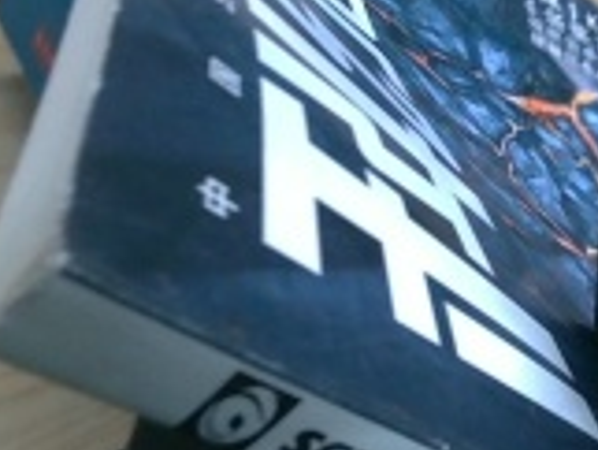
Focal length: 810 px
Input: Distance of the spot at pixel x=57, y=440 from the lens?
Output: approximately 0.150 m
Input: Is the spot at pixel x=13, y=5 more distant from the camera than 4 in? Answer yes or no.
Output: yes
